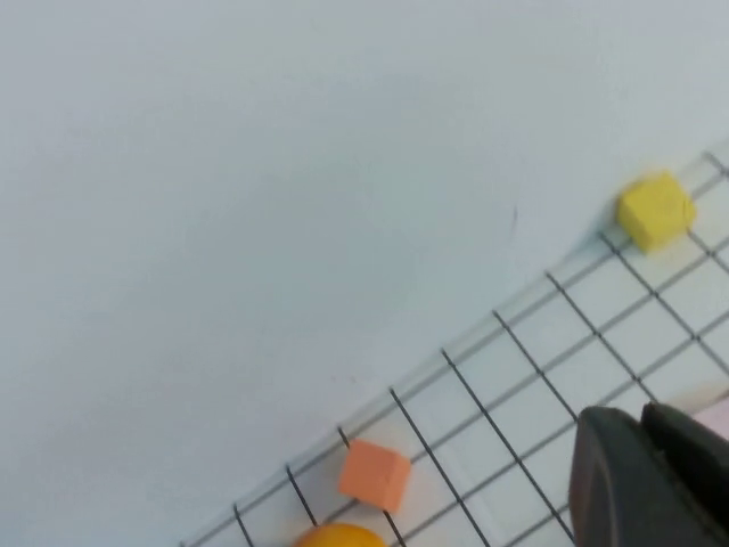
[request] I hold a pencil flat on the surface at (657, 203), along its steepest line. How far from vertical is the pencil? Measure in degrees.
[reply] 86
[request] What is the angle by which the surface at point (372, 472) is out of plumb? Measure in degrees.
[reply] 87
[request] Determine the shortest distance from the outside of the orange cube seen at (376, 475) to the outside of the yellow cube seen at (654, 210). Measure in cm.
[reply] 23.9
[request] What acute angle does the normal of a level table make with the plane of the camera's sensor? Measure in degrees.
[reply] 58
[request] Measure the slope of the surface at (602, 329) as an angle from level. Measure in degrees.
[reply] 0
